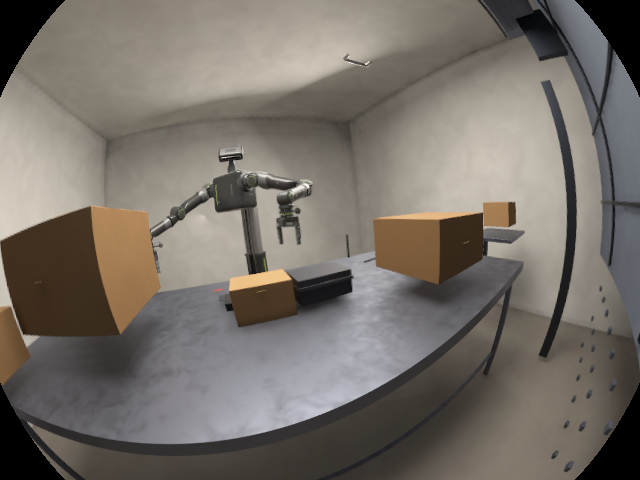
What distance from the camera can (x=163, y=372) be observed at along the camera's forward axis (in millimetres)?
378

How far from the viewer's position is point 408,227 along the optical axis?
2.378ft

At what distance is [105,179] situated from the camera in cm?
213.6

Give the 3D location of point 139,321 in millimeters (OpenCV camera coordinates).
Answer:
(-795, 359, 640)

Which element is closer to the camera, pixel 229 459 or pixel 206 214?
pixel 229 459

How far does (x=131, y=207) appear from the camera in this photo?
243.9cm

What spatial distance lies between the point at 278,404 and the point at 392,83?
348.8 cm

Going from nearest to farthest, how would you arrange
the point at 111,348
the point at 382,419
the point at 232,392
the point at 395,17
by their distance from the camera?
the point at 232,392 < the point at 111,348 < the point at 382,419 < the point at 395,17

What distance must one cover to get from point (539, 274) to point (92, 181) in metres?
5.877

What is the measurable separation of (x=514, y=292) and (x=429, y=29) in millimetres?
2921

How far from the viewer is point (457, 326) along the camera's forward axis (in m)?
0.495

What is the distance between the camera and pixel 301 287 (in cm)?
73.3

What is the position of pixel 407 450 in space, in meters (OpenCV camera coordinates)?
(0.447, 1.075, 0.623)

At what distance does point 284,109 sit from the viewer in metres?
3.062

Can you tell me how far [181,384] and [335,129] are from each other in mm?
4363

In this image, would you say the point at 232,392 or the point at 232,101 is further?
the point at 232,101

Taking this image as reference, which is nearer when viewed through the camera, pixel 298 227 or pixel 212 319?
pixel 212 319

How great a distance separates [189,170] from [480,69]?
429.3 cm

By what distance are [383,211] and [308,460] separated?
3514mm

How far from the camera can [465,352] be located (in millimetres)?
1255

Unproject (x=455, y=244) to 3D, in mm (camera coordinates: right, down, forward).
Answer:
(486, 16, 651)

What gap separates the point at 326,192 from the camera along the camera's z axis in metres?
3.859

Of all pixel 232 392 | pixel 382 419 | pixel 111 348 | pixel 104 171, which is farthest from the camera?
pixel 104 171
